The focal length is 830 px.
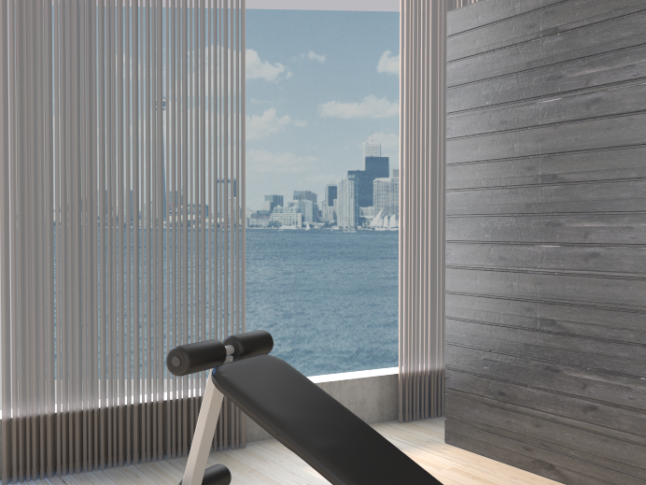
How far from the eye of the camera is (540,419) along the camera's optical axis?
3543 mm

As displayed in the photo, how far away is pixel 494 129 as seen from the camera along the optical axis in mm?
3788

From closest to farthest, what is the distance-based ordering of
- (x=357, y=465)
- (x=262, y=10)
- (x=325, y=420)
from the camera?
1. (x=357, y=465)
2. (x=325, y=420)
3. (x=262, y=10)

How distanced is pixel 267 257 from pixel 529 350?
98.0 feet

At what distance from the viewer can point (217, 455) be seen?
155 inches

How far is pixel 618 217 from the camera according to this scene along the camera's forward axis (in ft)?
10.4

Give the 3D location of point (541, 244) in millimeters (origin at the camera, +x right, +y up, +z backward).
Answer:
(947, -8, -3535)

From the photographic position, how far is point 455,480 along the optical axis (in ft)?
11.5

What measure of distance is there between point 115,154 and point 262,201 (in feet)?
97.0

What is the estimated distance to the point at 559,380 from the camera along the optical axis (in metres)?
3.44

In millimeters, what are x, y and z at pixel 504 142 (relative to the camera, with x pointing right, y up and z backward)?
(825, 454, -3729)

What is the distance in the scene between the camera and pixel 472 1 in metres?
4.81

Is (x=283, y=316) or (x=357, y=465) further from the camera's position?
(x=283, y=316)

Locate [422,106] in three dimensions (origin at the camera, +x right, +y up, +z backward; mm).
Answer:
(555, 760, -4604)

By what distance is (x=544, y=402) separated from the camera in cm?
352

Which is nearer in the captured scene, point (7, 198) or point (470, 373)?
point (7, 198)

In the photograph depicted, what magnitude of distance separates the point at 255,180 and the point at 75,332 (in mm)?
29768

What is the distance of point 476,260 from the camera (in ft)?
12.8

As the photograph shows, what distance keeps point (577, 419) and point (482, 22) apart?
1.85m

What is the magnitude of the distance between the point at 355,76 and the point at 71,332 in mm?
30503

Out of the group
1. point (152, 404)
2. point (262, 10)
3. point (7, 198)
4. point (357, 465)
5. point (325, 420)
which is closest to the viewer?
point (357, 465)

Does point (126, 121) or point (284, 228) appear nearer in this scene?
point (126, 121)

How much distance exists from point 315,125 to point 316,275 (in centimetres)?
598
